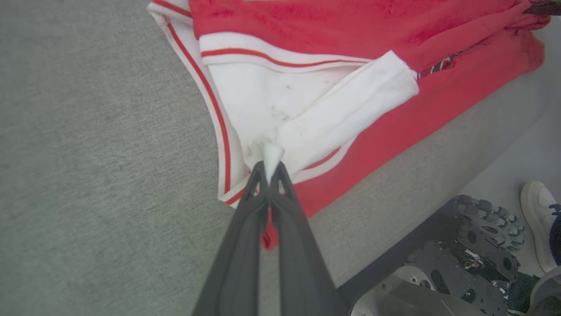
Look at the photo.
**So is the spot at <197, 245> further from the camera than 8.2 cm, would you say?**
yes

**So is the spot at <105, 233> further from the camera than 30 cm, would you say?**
no

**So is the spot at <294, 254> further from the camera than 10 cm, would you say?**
no

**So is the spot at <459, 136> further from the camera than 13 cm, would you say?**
yes

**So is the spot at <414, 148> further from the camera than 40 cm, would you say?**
no

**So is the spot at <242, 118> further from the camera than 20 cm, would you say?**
no

